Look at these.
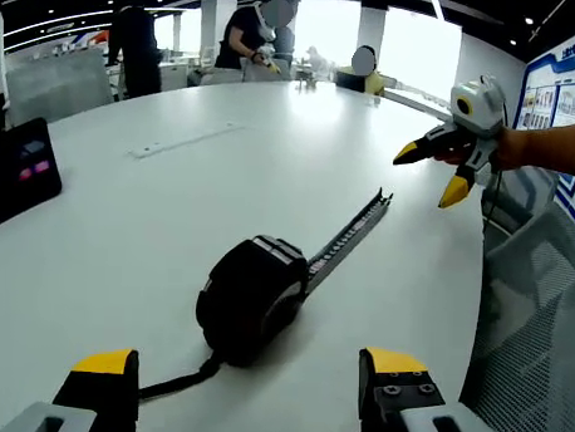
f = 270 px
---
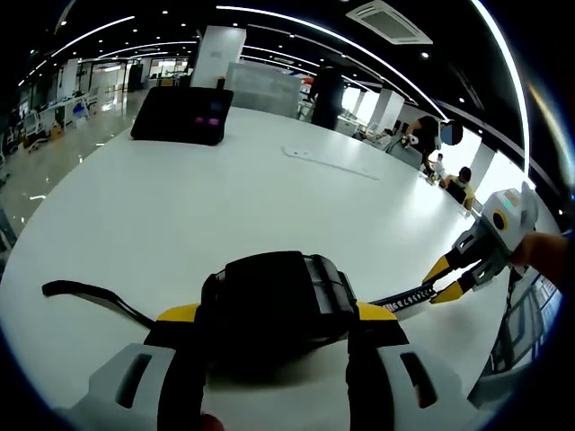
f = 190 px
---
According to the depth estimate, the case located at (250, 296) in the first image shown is 148 mm from the camera.
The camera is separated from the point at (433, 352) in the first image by 214 mm.
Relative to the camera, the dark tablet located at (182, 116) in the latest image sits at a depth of 340 mm.
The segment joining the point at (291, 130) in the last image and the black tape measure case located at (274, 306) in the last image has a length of 739 mm.
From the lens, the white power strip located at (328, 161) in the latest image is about 511 mm away.
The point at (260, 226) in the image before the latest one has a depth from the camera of 330 mm.
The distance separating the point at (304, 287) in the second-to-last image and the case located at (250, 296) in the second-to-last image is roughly 60 mm.
